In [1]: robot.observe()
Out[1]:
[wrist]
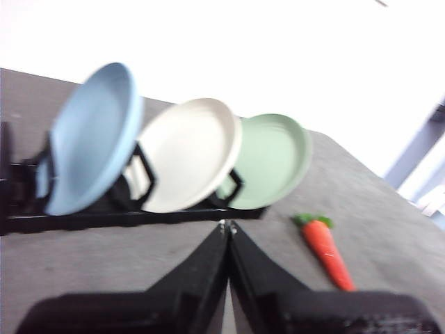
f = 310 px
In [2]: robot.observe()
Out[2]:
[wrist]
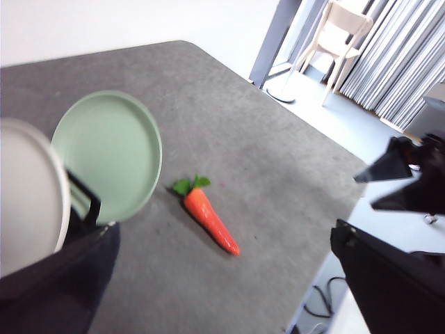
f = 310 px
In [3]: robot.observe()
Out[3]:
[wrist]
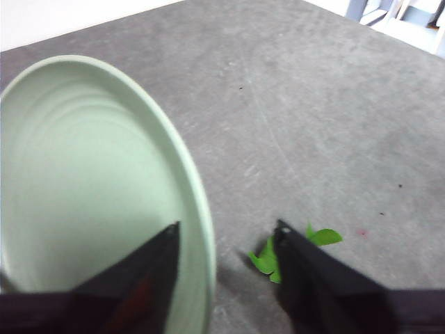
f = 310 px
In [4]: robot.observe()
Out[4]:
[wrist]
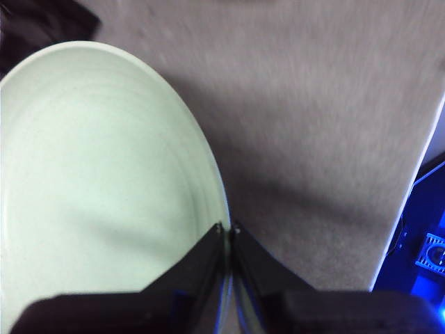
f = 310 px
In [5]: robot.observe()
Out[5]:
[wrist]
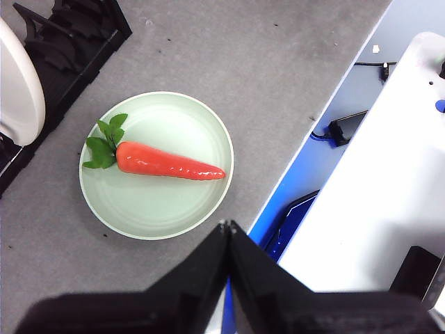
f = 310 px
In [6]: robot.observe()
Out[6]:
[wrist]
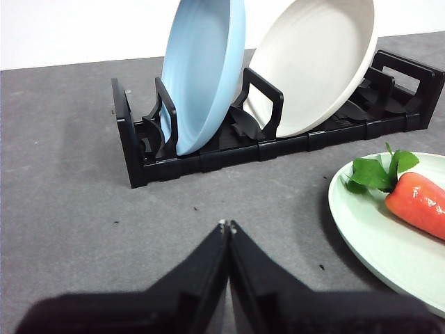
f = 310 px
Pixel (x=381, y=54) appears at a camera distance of 47 centimeters.
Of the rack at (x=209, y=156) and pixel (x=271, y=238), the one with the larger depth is the rack at (x=209, y=156).
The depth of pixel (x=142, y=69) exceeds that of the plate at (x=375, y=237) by 37 centimeters.
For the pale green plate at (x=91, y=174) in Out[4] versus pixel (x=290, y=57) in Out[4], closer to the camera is the pale green plate at (x=91, y=174) in Out[4].
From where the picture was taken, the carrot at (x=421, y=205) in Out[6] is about 26 centimeters away.
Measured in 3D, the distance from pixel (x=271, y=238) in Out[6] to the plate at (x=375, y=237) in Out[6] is 9 centimeters.
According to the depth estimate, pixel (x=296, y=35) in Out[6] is 42 centimeters from the camera.
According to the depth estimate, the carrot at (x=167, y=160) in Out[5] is 40 centimeters from the camera.
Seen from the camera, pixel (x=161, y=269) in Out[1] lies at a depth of 40 centimeters.
